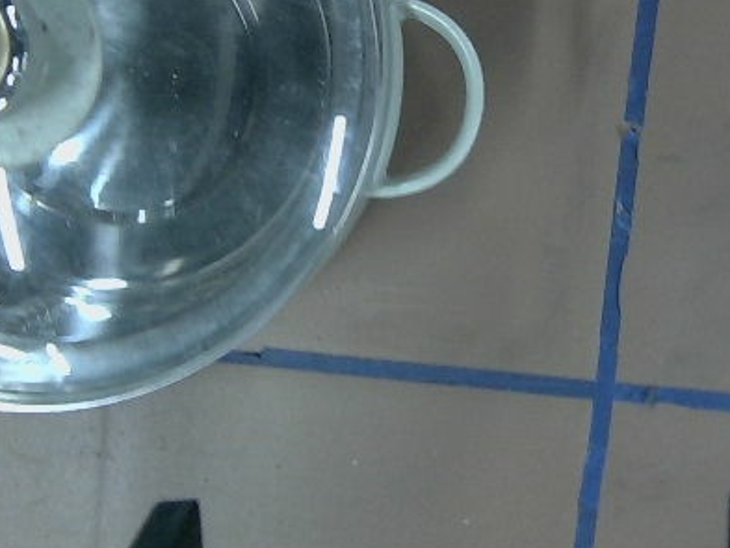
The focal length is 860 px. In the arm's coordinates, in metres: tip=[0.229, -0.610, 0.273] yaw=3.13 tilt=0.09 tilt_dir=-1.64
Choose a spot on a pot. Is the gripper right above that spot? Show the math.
Pot: at (17, 75)
Where the gripper would land: (419, 306)
Gap right in the picture: about -0.112 m
Gap up in the picture: about 0.094 m
Picture right, in the arm's axes = (cos(yaw), sin(yaw)) = (cos(3.13), sin(3.13)) = (-1.000, 0.012)
Picture up, in the arm's axes = (-sin(yaw), cos(yaw)) = (-0.012, -1.000)
Move = gap right * picture right + gap up * picture up = -0.112 * (-1.000, 0.012) + 0.094 * (-0.012, -1.000) = (0.111, -0.095) m
Target = tip + move = (0.229, -0.610) + (0.111, -0.095) = (0.340, -0.705) m
Distance to move = sqrt(0.111^2 + (-0.095)^2) = 0.146 m
Lined up (within 0.02 m)? 0.146 >= 0.02, so no
